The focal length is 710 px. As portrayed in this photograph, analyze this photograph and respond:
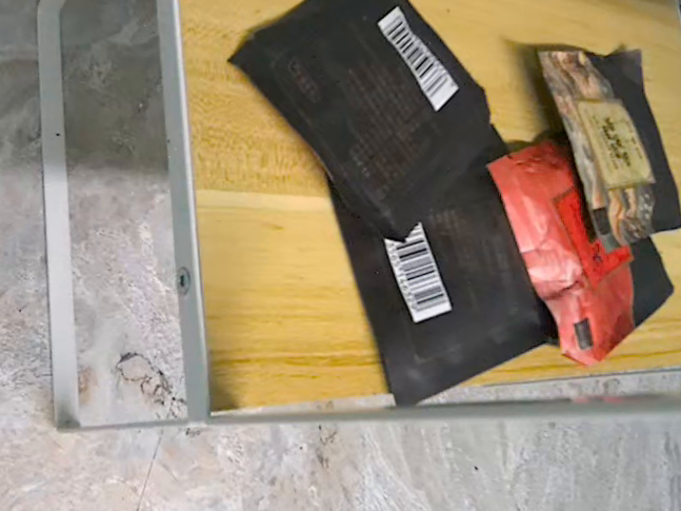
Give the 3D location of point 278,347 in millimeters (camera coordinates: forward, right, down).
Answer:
(206, -20, 25)

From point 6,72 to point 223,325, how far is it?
21.7 cm

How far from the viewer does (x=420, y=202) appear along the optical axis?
0.809 feet

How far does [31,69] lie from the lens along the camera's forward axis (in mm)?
338

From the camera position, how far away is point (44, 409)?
31.2cm

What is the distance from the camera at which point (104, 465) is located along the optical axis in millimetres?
326

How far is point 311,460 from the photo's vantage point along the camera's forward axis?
15.69 inches

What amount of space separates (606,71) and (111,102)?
23.8cm

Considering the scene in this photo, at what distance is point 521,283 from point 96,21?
0.828 ft

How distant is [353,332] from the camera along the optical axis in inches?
8.87

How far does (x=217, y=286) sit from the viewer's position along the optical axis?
0.197 meters

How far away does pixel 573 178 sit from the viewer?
0.986 ft

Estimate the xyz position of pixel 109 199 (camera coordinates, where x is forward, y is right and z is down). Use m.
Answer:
(0.351, -0.121, -0.027)

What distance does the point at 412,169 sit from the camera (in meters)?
0.247

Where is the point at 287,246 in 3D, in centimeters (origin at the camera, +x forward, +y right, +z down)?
(21.6, -1.8, -0.3)
